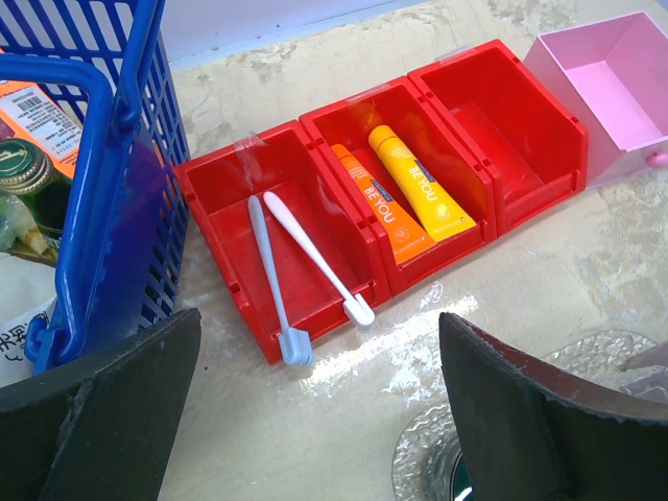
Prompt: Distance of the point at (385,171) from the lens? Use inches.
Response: Around 17.0 in.

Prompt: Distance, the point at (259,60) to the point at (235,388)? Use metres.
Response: Around 0.389 m.

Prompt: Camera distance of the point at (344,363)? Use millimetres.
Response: Around 364 mm.

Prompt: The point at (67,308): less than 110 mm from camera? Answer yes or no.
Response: No.

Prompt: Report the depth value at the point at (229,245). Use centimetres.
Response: Around 39.6 cm.

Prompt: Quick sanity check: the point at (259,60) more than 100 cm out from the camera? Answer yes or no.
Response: No.

